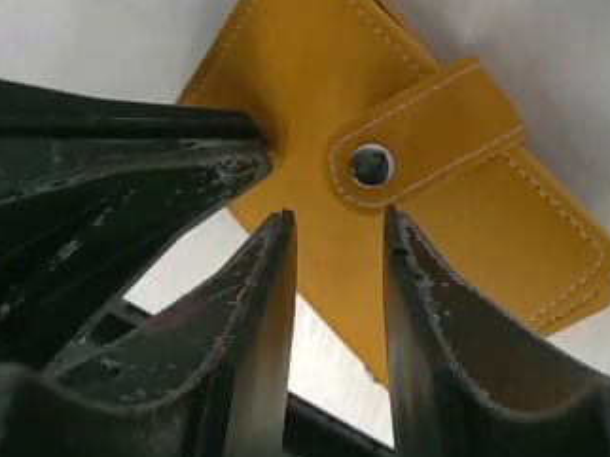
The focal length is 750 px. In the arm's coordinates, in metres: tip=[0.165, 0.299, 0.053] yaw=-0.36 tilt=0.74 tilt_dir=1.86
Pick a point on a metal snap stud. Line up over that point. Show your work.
Metal snap stud: at (372, 165)
Spot straight below the gripper: (375, 199)
Gap right in the image ≈ -0.002 m
Gap up in the image ≈ 0.007 m
Image right, in the arm's axes = (cos(yaw), sin(yaw)) = (cos(-0.36), sin(-0.36)) = (0.936, -0.352)
Image up, in the arm's axes = (-sin(yaw), cos(yaw)) = (0.352, 0.936)
Move = gap right × image right + gap up × image up = -0.002 × (0.936, -0.352) + 0.007 × (0.352, 0.936) = (0.001, 0.007) m
Target = tip + move = (0.165, 0.299) + (0.001, 0.007) = (0.166, 0.306) m
Length of the move = √(0.001² + 0.007²) = 0.007 m
Already lined up (within 0.02 m)? 0.007 < 0.02, so yes
